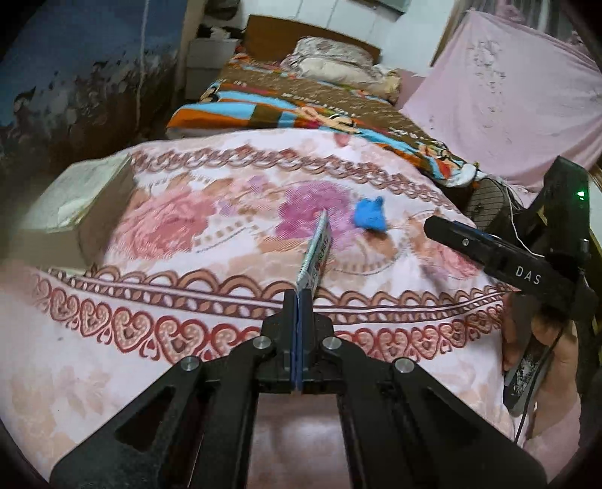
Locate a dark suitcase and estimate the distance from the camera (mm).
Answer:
[485, 203], 720 mm

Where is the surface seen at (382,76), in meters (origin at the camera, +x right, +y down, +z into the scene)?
(0.797, -1.514, 1.652)

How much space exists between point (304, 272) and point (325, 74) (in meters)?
1.945

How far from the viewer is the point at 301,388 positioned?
0.220 feet

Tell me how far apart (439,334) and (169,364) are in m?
0.182

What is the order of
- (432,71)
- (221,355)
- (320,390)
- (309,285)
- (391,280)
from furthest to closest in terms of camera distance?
(432,71)
(391,280)
(309,285)
(221,355)
(320,390)

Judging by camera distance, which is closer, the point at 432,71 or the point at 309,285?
the point at 309,285

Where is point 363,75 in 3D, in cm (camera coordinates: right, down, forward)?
(57.6, -142.6, 158.3)

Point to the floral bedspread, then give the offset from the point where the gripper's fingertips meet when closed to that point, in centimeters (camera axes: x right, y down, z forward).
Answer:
(211, 240), offset (-5.9, -3.4, 2.2)

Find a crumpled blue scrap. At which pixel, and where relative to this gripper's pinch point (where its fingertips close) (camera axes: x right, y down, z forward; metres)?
[371, 216], offset (0.063, -0.055, 0.060)

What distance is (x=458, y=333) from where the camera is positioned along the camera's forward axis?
14.2 centimetres

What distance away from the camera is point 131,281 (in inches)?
4.64

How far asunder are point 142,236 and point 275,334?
12.8cm

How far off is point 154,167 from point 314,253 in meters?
0.202

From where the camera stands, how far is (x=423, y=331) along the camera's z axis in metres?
0.143

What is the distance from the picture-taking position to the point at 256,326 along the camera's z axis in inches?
4.66

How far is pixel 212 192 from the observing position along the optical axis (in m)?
0.186

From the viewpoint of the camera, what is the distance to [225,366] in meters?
0.066

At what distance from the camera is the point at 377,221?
7.43 inches

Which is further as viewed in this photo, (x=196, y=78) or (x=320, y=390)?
(x=196, y=78)

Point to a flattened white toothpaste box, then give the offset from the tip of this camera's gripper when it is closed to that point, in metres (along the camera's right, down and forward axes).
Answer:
[316, 252], offset (0.012, -0.027, 0.016)
